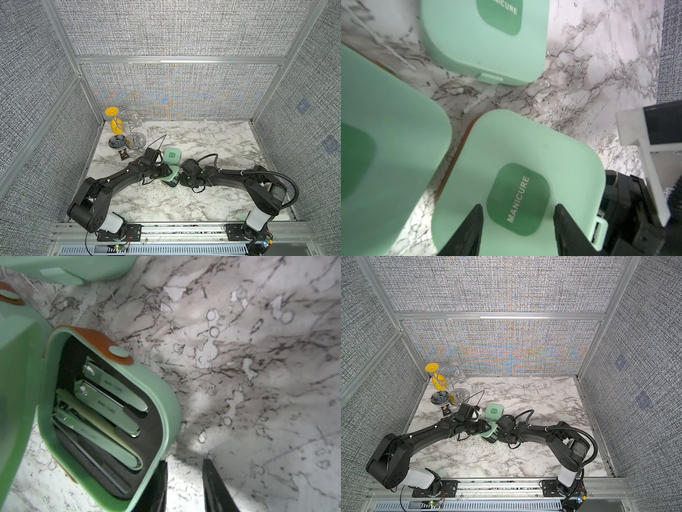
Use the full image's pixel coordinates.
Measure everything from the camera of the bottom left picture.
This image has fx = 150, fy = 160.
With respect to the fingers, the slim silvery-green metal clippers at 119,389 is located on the left.
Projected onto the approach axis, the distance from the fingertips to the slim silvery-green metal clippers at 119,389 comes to 1.8 cm.
